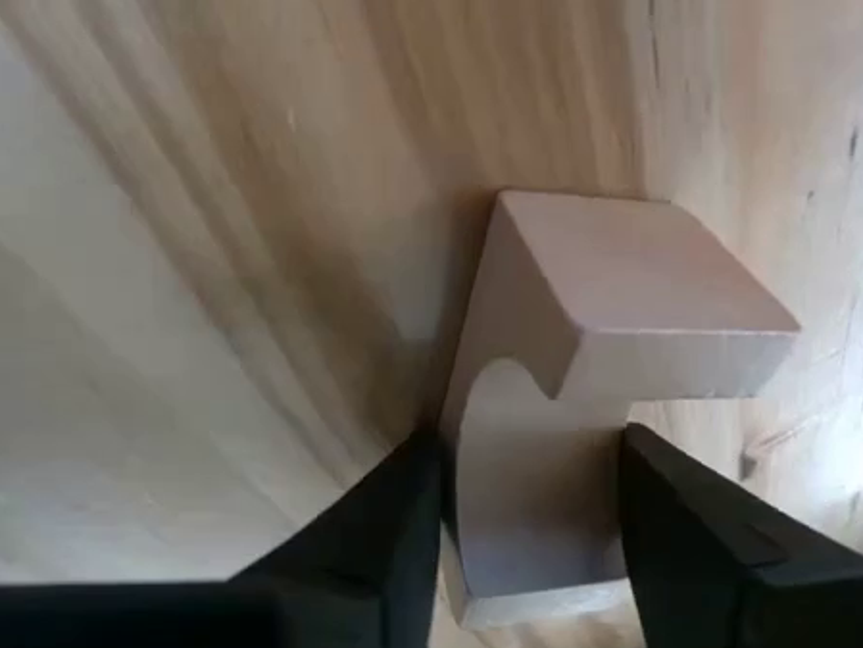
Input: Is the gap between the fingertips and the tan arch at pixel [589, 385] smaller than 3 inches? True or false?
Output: true
